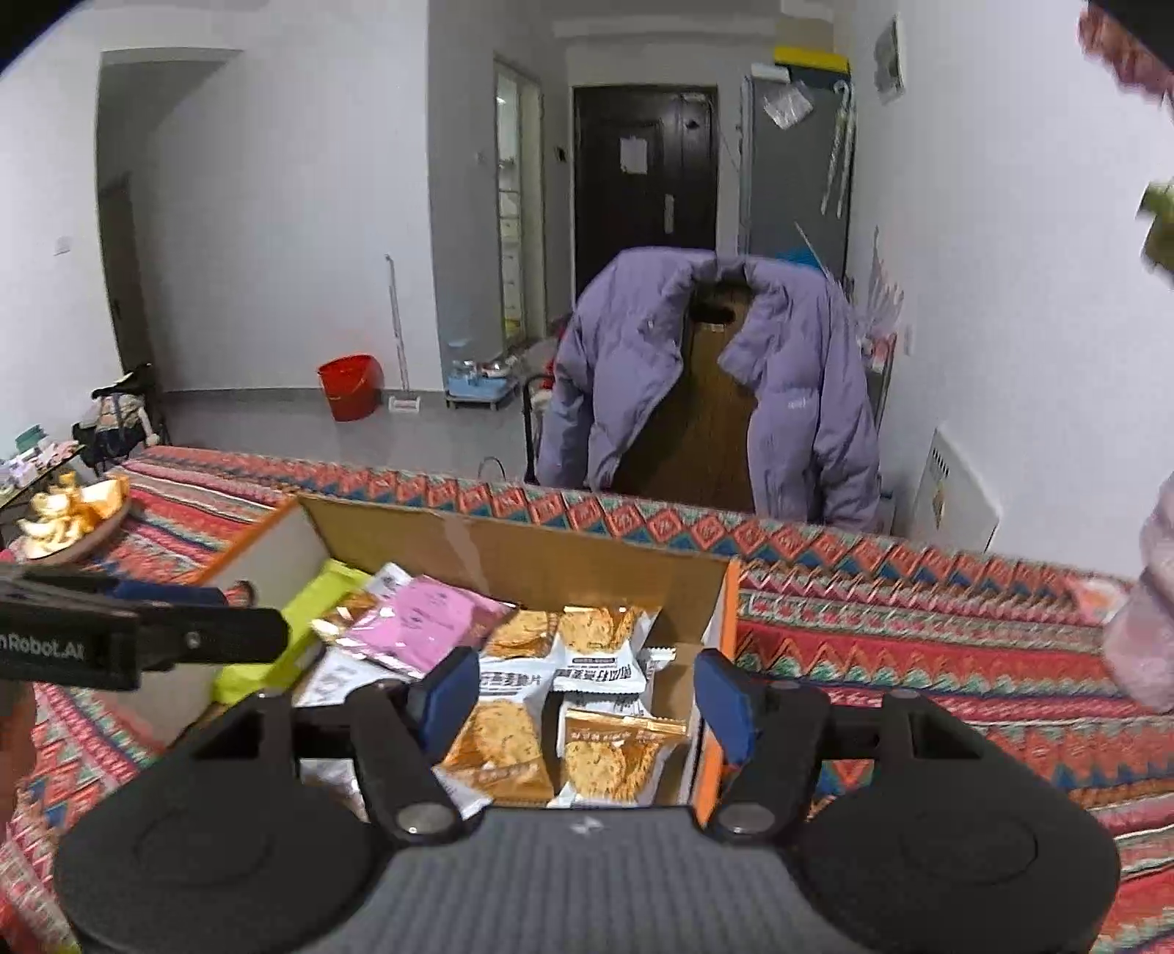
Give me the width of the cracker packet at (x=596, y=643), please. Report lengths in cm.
4.9 cm
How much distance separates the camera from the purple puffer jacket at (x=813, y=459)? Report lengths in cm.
95.4 cm
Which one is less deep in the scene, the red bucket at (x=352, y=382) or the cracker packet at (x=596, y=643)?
the cracker packet
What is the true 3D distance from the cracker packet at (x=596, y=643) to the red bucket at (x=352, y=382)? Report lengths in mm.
2739 mm
